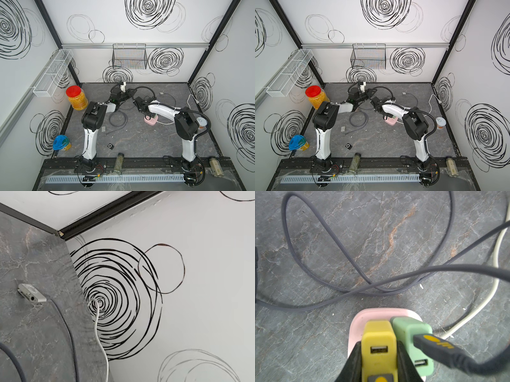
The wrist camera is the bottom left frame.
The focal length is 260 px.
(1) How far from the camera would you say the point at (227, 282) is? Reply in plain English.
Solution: From the lens, the point at (227, 282) is about 691 mm away.
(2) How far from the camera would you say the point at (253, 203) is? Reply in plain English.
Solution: From the lens, the point at (253, 203) is about 683 mm away.
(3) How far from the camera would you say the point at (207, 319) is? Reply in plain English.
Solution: From the lens, the point at (207, 319) is about 697 mm away.
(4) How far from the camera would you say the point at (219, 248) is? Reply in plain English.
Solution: From the lens, the point at (219, 248) is about 693 mm away.
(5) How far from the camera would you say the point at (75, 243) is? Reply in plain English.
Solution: From the lens, the point at (75, 243) is about 743 mm away.
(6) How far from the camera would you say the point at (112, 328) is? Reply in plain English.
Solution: From the lens, the point at (112, 328) is about 728 mm away.
